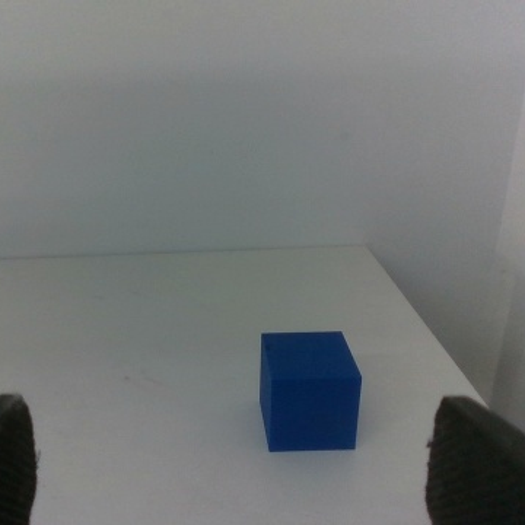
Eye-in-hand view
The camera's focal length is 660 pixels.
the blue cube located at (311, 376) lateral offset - 0.055 metres to the right
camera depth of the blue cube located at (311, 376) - 0.360 metres
